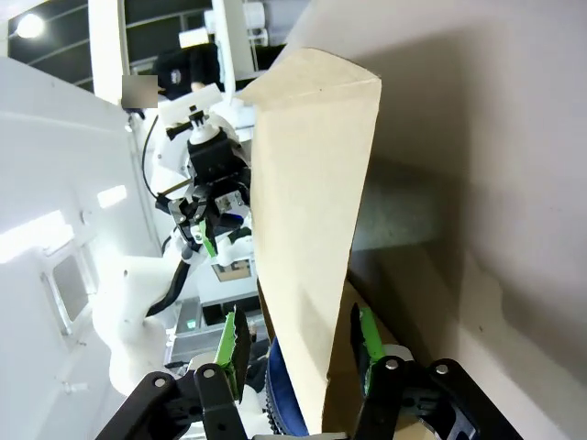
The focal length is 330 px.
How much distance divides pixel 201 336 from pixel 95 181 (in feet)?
9.809

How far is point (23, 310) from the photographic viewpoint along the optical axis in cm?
172.4

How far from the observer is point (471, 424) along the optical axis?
7.0 centimetres

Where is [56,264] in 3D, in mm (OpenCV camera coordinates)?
(-1968, 293, 2285)

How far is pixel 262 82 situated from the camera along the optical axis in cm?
19.1

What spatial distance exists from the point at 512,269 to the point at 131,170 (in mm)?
5571

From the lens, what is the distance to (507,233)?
11.4 centimetres

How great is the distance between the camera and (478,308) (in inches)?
5.56

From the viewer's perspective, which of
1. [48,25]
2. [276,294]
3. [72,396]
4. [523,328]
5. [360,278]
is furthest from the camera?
[48,25]

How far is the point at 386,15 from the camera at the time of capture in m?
0.154

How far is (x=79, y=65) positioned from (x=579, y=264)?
6.404 m

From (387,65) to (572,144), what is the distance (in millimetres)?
125

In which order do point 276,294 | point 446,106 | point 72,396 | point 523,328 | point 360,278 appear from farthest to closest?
point 72,396 > point 360,278 > point 276,294 > point 446,106 > point 523,328

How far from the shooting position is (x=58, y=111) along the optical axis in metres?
2.617

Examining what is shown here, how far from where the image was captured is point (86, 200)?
3146 mm

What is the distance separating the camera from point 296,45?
0.336m

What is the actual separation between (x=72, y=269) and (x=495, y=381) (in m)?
3.199

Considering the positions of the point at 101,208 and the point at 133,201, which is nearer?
the point at 101,208

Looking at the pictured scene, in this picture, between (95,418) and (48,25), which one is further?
(48,25)

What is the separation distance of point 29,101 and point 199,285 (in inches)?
165.58

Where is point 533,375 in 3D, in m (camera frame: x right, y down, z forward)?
(0.099, 0.061, 0.104)

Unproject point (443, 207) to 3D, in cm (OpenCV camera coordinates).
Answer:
(7.5, -1.1, 15.7)

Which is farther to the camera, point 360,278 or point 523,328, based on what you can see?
point 360,278
